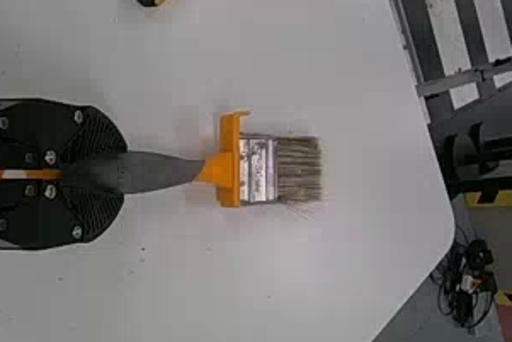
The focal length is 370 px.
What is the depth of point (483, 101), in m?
2.47
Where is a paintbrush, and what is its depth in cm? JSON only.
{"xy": [257, 169], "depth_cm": 27.3}
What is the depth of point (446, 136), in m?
2.13
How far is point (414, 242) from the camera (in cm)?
41.2
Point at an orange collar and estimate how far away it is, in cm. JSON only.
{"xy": [230, 169], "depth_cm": 25.8}
